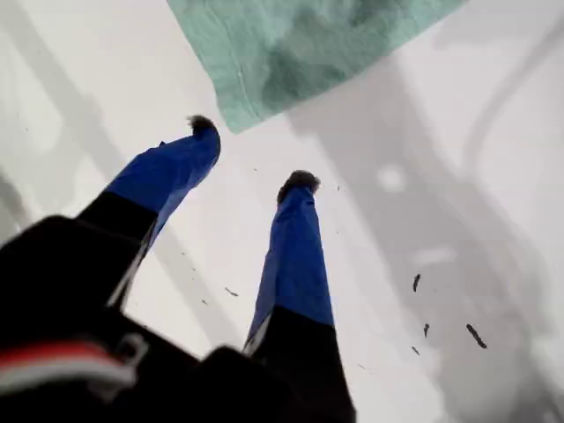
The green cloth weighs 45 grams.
Could you tell me how far apart pixel <117, 52> and the point at <457, 175> really are? [mm]
Answer: 208 mm
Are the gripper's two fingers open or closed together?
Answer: Open
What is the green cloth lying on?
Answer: The green cloth is lying on a white surface.
From where this photo was taken, how far away is pixel <505, 311>? [mm]
Answer: 215 mm
depth from camera for the point at <457, 175>
[mm]
Answer: 199 mm
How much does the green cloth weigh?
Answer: 45 grams
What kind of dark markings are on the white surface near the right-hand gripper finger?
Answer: Short black marks
